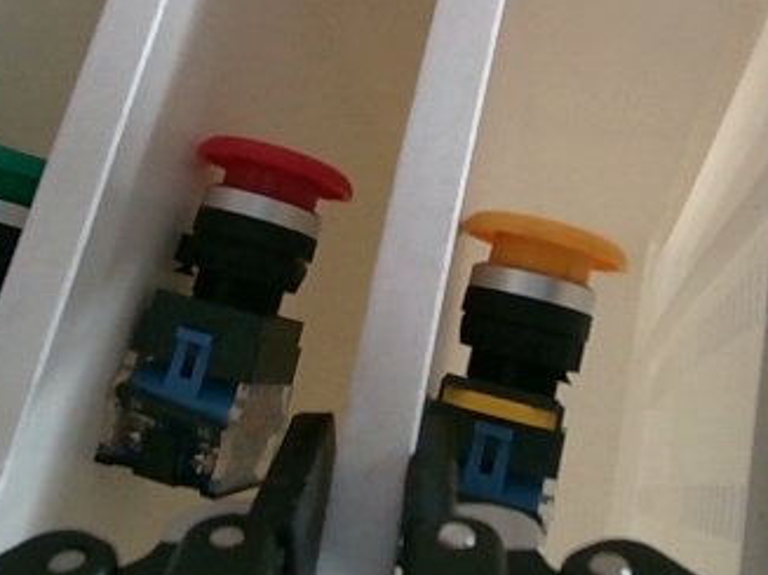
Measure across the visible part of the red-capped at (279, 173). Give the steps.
Physical size ≈ 3.7 cm
Endpoints: (201, 150), (351, 195)
Size in the image = √((351 − 201)² + (195 − 150)²) = 157 px
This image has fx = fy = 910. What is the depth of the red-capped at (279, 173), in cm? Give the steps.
Distance from the camera = focal length × physical size / size in the image = 910 × 3.7 / 157 = 21.4 cm
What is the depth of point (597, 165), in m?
0.323
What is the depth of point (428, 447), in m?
0.147
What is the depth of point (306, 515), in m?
0.134
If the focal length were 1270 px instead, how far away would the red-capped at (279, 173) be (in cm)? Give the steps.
Distance from the camera = focal length × physical size / size in the image = 1270 × 3.7 / 157 = 29.9 cm
